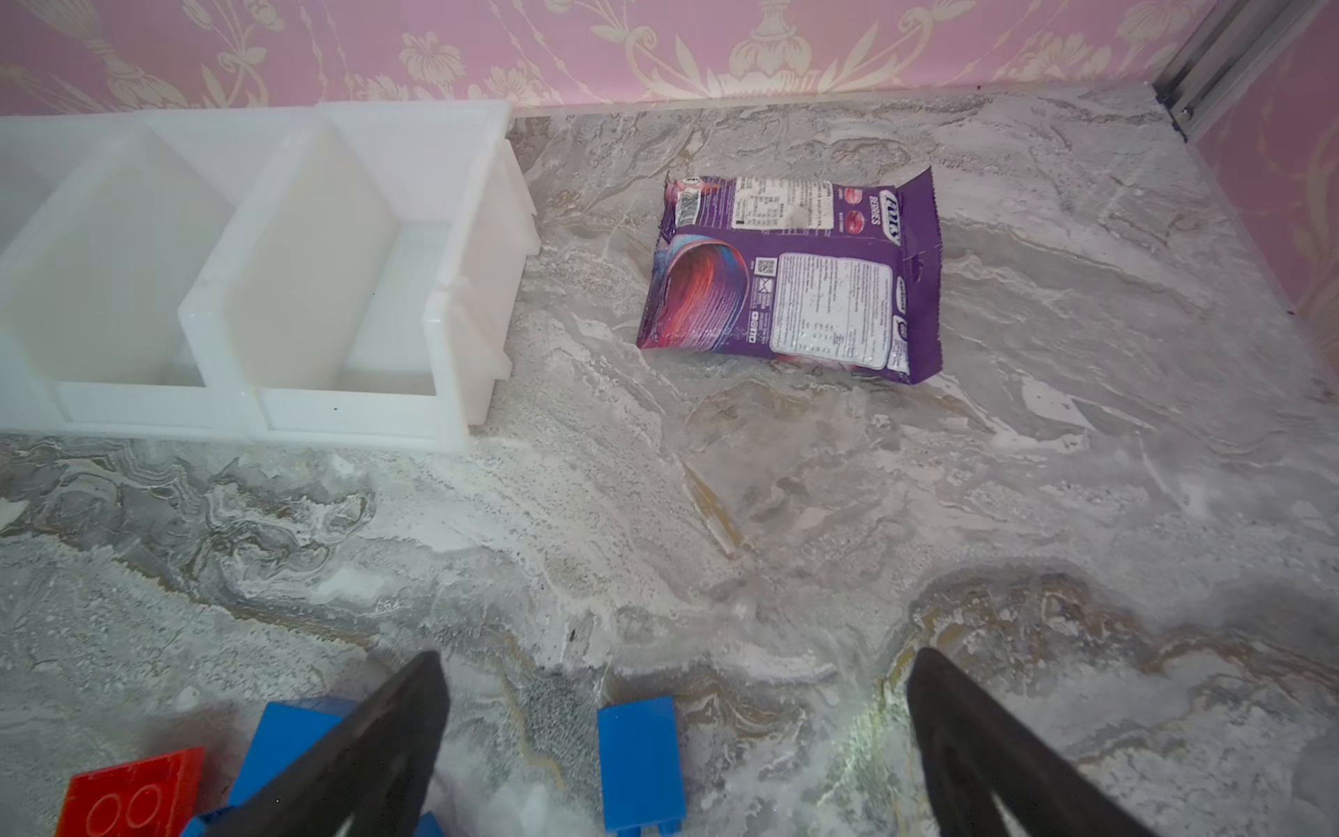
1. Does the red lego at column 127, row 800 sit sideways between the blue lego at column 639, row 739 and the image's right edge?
no
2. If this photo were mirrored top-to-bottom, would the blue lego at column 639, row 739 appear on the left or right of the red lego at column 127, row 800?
right
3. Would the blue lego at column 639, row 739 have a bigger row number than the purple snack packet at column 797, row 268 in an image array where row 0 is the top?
yes
